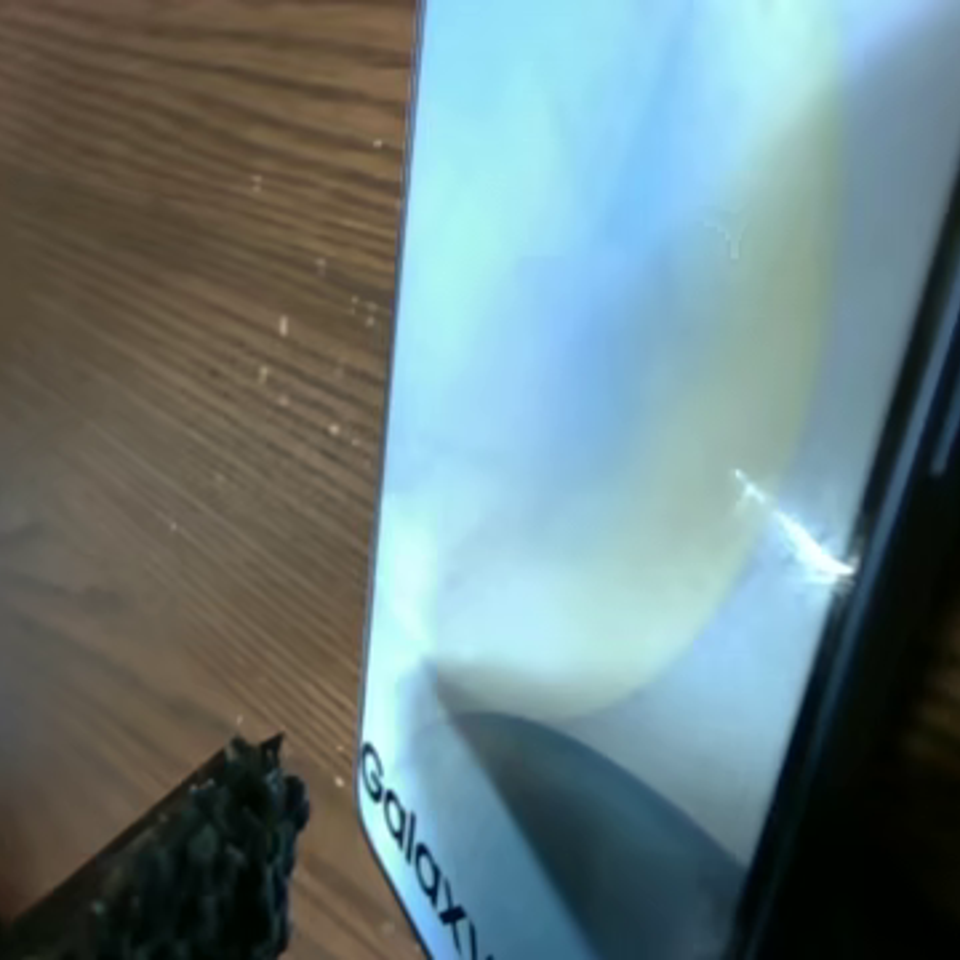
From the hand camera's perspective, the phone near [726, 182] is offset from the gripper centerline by six centimetres up.
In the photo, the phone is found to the right of the gripper.
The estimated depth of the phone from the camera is seven centimetres.
